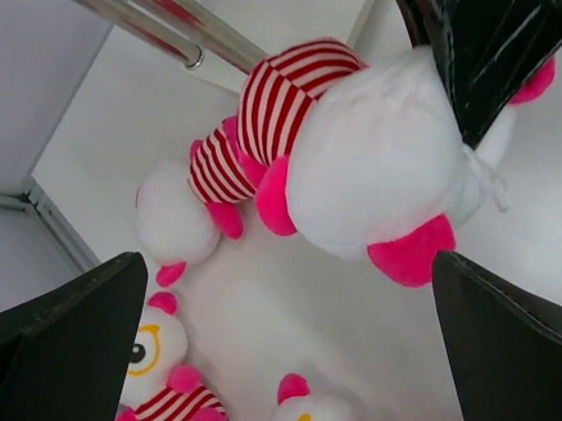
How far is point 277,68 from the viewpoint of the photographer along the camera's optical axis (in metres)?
0.291

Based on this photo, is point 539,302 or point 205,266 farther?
point 205,266

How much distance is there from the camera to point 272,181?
0.274 meters

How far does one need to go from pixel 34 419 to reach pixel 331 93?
7.55 inches

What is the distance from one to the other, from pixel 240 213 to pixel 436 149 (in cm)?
39.0

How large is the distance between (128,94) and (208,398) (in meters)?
0.426

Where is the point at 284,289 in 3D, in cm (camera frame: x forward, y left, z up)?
(54.2, -0.3, -8.5)

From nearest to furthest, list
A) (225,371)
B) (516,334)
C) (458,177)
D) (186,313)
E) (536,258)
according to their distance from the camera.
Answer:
(516,334)
(458,177)
(536,258)
(225,371)
(186,313)

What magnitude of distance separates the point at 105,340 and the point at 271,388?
444mm

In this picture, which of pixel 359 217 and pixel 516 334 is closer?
pixel 516 334

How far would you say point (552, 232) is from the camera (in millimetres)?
419

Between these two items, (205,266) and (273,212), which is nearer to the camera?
(273,212)

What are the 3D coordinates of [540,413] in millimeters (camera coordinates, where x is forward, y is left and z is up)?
(85, -44, -35)

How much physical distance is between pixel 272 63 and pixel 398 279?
0.150m

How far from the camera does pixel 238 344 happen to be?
22.12 inches

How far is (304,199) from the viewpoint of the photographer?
23.3 centimetres

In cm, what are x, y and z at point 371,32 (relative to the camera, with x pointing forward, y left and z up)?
(52.7, -9.6, 18.9)

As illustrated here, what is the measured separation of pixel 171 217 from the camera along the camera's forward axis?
1.756 feet

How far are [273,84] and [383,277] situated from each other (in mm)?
265

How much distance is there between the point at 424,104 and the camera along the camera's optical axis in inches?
8.39

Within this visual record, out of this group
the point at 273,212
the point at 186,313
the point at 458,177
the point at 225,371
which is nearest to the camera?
the point at 458,177

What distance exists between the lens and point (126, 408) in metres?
0.557

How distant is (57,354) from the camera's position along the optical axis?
0.314 ft
